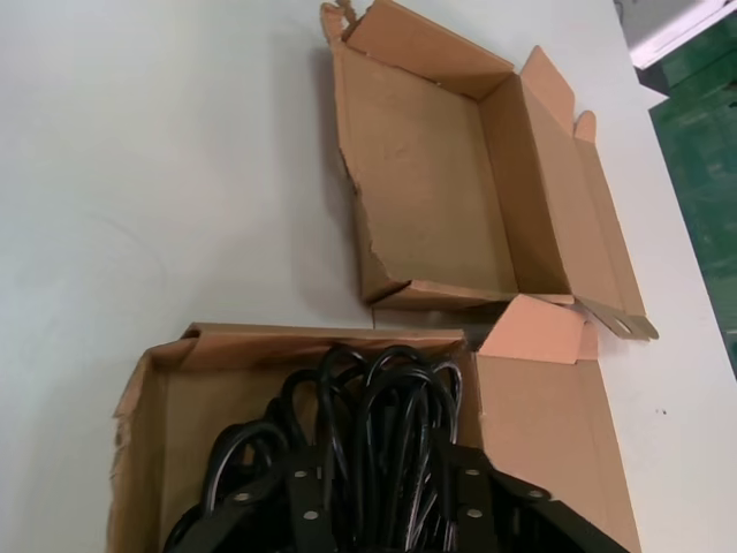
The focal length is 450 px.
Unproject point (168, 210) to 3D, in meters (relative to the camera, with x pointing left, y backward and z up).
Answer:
(0.125, -0.277, 0.042)

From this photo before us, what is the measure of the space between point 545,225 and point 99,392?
362 millimetres

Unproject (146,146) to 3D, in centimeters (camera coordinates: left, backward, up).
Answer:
(14.1, -28.2, 8.3)

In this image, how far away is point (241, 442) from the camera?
208mm

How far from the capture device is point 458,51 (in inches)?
16.43

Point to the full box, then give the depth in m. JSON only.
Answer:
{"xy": [138, 437], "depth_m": 0.203}

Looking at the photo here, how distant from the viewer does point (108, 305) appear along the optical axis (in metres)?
0.244

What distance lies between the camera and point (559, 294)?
1.277ft

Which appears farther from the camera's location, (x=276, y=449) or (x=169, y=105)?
(x=169, y=105)

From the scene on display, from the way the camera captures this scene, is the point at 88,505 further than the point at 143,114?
No

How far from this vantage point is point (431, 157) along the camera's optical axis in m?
0.414

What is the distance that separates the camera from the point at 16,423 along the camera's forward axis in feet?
0.685

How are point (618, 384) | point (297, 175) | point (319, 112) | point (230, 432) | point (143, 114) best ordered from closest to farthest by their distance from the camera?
point (230, 432)
point (143, 114)
point (297, 175)
point (319, 112)
point (618, 384)

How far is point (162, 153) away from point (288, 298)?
12.2cm

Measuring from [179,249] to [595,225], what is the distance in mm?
460

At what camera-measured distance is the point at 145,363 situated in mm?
202

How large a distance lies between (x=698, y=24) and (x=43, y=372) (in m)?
2.258

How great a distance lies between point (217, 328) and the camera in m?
0.213
